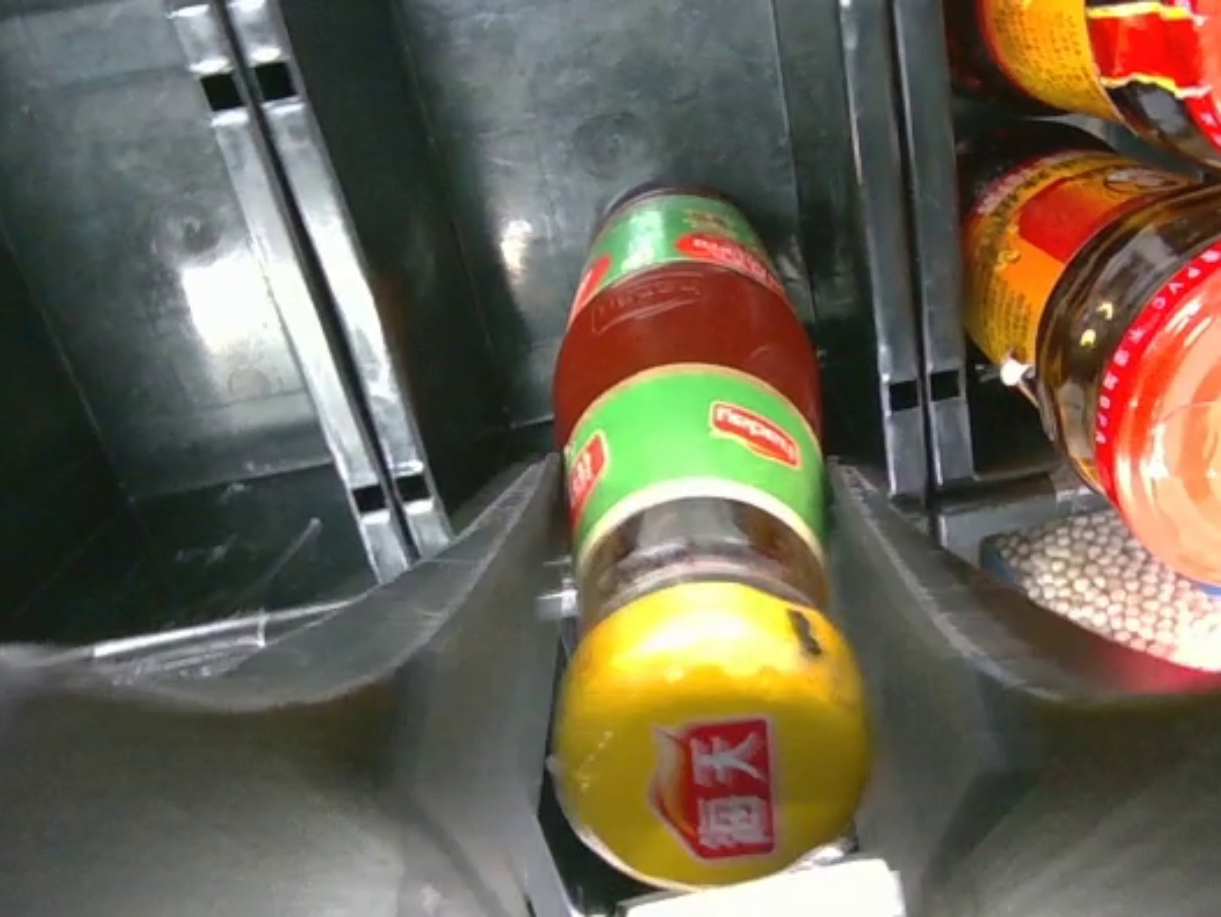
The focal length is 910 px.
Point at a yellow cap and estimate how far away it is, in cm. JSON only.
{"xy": [713, 732], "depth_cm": 9.3}
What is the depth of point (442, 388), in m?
0.22
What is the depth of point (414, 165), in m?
0.23
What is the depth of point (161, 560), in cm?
24.4
